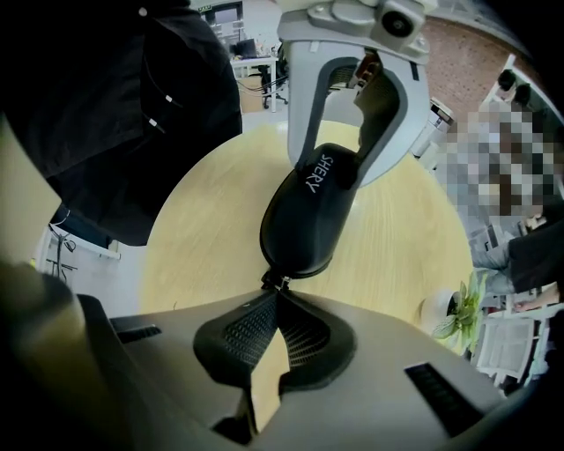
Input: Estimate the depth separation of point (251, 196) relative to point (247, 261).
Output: 1.2 inches
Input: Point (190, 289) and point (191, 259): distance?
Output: 1.3 inches
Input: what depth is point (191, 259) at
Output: 5.0 inches
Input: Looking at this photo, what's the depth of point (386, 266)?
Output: 5.2 inches
